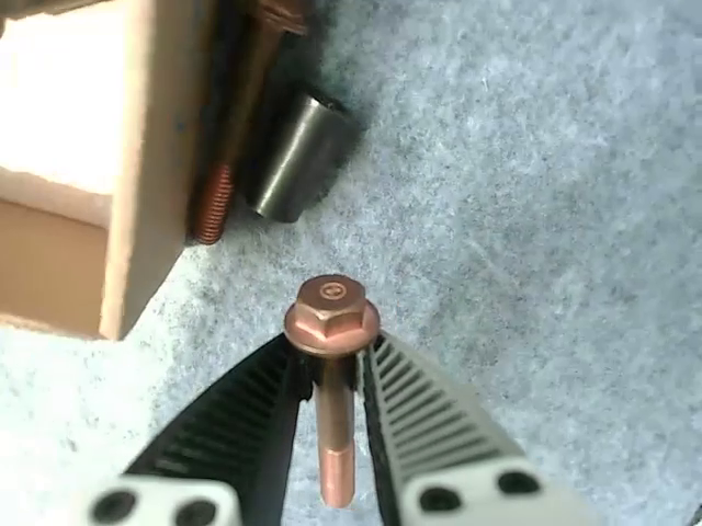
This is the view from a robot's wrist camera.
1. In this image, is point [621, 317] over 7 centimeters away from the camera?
yep
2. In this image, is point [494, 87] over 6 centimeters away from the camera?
yep
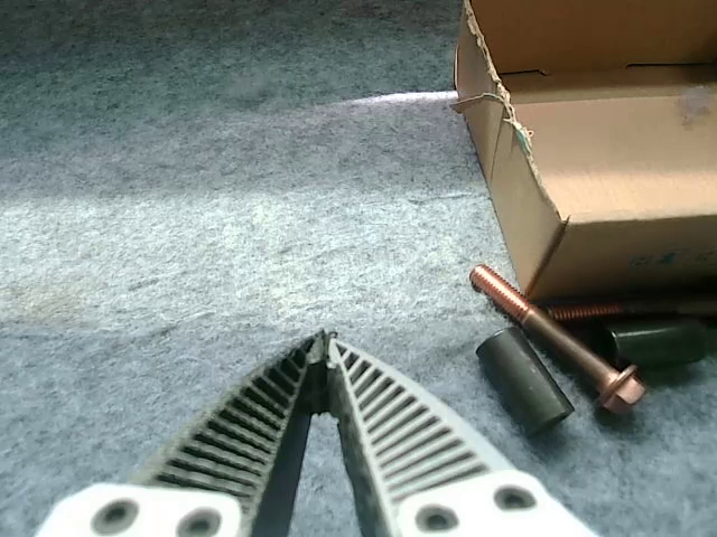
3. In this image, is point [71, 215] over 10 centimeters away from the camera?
yep
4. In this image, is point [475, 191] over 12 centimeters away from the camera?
yep
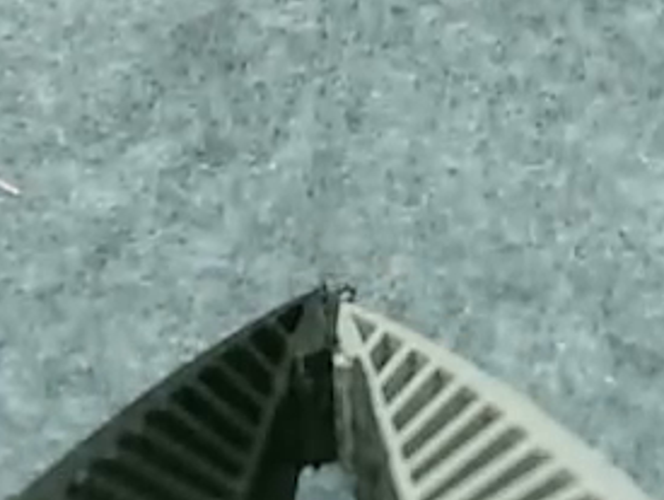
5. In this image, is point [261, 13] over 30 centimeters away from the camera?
nope
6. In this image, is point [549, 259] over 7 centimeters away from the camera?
yep
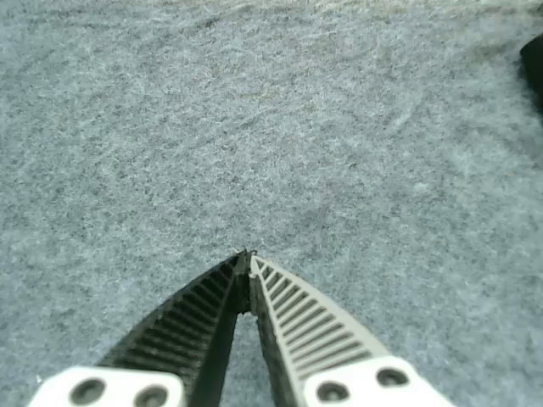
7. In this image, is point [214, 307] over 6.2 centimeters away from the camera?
yep
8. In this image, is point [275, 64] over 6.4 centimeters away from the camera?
yep
